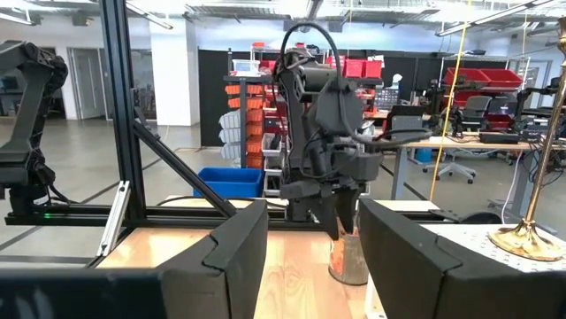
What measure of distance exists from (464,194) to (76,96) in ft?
20.773

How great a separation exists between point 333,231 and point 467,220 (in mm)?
381

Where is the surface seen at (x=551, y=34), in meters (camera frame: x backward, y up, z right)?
(-4.497, 2.001, 4.250)

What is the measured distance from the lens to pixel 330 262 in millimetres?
489

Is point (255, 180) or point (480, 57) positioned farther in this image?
point (480, 57)

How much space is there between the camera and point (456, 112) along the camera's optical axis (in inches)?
96.11

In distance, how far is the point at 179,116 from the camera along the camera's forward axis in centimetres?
514.3

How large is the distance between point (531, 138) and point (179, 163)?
9.031 feet

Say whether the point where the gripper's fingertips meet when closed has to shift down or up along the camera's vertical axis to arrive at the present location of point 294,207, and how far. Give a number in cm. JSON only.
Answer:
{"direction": "down", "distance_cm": 8.6}

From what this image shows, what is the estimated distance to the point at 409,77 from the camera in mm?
4656

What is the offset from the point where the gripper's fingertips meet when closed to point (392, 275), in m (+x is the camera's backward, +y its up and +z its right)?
(0.031, -0.013, 0.019)

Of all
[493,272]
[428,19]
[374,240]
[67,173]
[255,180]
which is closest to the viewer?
[493,272]

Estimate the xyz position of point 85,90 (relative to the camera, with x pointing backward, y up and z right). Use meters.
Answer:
(-5.179, 1.271, -3.656)

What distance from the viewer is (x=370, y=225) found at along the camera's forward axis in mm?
91

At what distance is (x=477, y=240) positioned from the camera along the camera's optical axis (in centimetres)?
33.2

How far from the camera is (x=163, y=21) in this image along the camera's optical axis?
15.611ft

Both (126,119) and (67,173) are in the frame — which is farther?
(67,173)

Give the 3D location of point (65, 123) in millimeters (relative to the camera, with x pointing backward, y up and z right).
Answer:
(-5307, 687, -4132)

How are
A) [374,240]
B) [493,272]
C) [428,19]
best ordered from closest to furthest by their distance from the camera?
[493,272] → [374,240] → [428,19]

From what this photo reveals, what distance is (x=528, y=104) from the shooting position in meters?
2.888

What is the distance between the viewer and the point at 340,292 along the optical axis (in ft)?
1.443

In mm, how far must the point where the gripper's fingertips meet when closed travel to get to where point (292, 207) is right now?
531

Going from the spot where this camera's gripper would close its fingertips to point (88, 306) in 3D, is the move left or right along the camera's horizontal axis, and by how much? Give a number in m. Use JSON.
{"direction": "left", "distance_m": 0.035}

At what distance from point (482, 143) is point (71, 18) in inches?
237.71

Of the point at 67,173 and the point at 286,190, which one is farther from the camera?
the point at 67,173

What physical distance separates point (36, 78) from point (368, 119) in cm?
199.0

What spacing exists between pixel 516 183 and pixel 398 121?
4.509 ft
